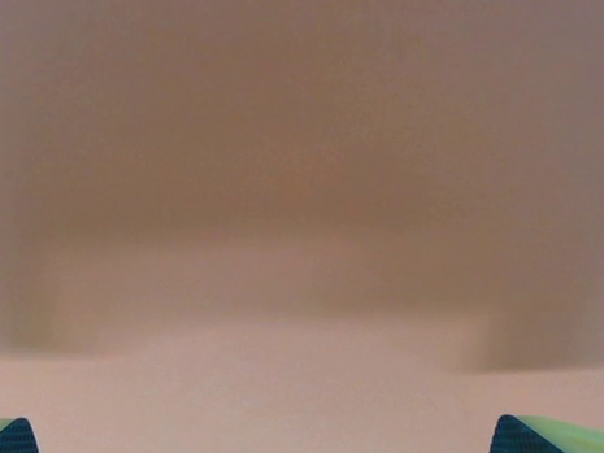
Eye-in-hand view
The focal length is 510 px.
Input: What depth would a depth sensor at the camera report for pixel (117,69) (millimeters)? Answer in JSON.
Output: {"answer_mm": 84}
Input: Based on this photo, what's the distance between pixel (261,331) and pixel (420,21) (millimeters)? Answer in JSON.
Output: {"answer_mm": 63}
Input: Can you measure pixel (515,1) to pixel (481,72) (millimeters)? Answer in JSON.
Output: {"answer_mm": 11}
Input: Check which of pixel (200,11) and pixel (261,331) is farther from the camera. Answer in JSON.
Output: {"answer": "pixel (261,331)"}
